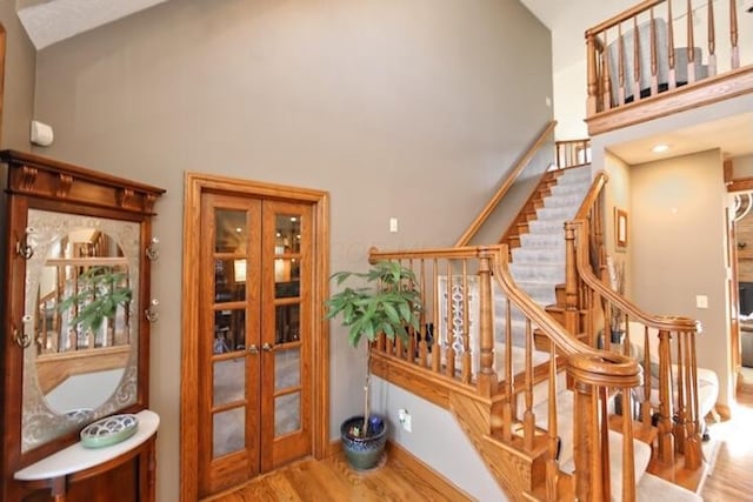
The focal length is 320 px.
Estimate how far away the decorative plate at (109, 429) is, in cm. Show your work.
Opposite edges: (80, 440), (138, 421)
Physical size ≈ 27.9 cm
Size in pixels = sqrt((138 - 80)^2 + (440 - 421)^2) = 61 px
Depth = focal length * physical size / size in pixels = 320 * 27.9 / 61 = 146.4 cm
